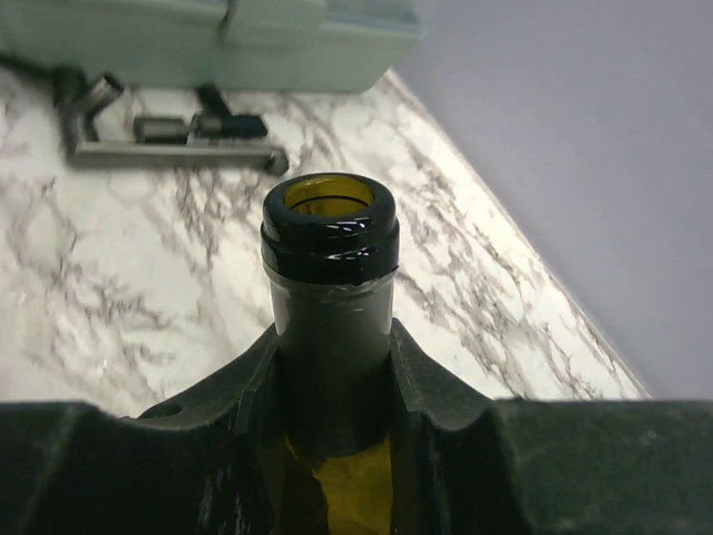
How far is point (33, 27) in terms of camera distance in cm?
31.9

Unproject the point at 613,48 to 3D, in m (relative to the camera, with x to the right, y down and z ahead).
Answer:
(0.287, -0.251, 0.488)

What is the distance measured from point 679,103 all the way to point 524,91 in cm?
17.2

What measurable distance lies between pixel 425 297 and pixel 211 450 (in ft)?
1.428

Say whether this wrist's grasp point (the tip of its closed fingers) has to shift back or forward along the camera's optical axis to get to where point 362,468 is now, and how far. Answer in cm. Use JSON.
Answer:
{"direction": "back", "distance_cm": 2.5}

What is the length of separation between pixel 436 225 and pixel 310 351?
1.527 feet

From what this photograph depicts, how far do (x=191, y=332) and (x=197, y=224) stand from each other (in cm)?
10.1

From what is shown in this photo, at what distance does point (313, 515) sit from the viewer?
0.422ft

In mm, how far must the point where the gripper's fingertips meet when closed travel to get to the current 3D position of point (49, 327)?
258

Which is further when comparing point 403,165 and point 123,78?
point 403,165

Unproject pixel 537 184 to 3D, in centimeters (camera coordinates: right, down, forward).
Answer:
(25.0, -12.1, 61.1)

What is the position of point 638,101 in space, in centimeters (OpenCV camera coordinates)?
(32.0, -19.4, 49.5)

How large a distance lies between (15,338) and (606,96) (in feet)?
2.041

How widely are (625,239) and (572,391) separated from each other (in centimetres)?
21.2

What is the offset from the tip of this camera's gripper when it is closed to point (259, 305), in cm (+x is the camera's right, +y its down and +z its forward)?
(-8.3, 1.1, 23.5)

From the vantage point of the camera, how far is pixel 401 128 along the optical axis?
60.9cm

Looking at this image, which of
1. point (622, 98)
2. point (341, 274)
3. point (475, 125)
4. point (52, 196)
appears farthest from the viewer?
point (475, 125)

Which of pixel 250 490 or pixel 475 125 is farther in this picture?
pixel 475 125

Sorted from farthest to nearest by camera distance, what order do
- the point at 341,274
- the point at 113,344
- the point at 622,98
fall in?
1. the point at 622,98
2. the point at 113,344
3. the point at 341,274

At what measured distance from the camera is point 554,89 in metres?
0.545

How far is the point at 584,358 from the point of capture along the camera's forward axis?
0.592 m

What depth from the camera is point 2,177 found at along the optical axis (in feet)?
1.067

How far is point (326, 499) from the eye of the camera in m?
0.127

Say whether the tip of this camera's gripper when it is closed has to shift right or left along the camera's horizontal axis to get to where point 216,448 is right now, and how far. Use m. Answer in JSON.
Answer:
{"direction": "left", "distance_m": 0.016}

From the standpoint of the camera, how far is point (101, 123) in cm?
38.1

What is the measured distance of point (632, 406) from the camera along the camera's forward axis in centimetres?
3.4

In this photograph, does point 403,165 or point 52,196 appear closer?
point 52,196
